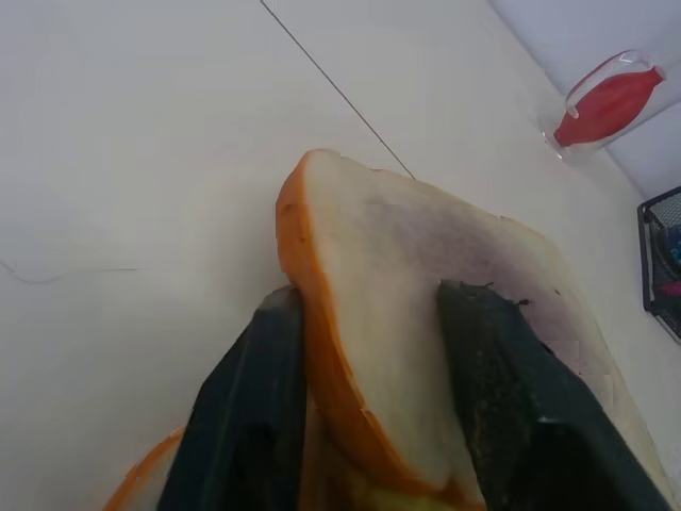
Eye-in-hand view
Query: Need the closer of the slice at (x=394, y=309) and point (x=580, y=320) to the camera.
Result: slice at (x=394, y=309)
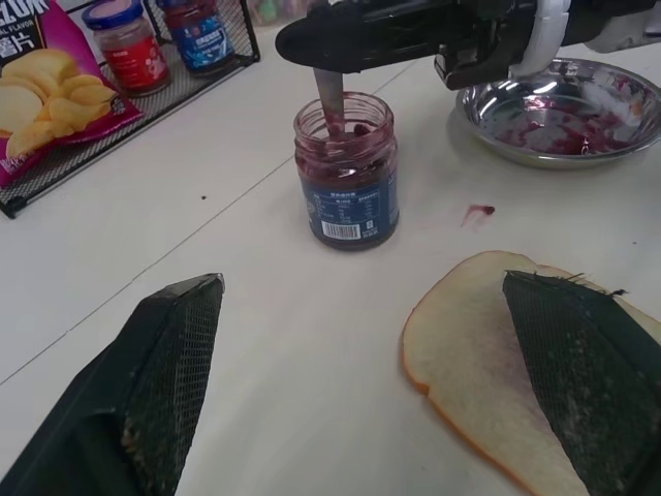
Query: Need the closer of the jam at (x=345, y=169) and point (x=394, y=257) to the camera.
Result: jam at (x=345, y=169)
